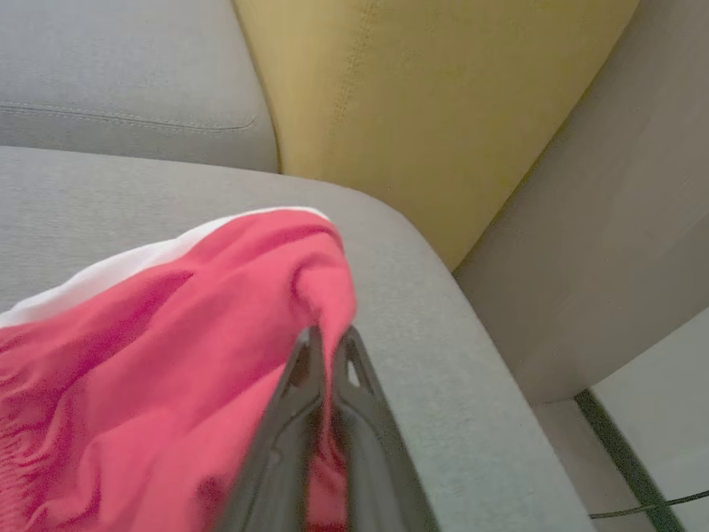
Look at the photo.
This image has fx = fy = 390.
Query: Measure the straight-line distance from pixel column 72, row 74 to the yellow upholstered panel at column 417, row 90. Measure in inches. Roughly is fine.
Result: Around 14 inches.
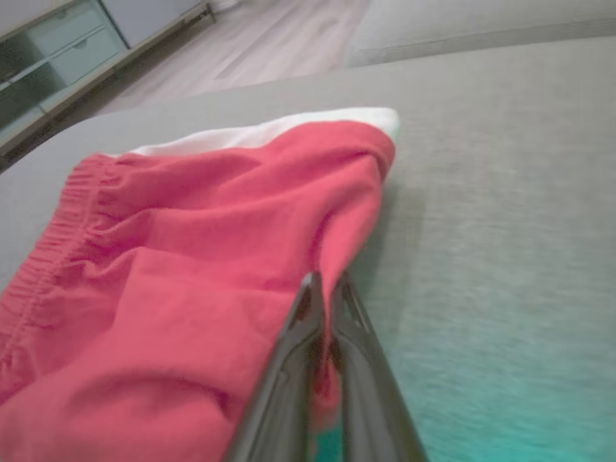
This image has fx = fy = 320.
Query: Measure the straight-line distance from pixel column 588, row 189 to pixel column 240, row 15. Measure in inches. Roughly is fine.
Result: Around 120 inches.
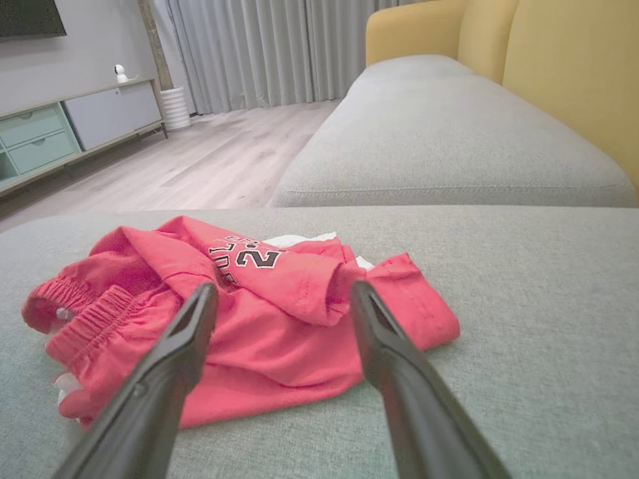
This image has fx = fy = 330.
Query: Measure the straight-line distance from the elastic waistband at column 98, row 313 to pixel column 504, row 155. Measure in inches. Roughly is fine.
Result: Around 23 inches.
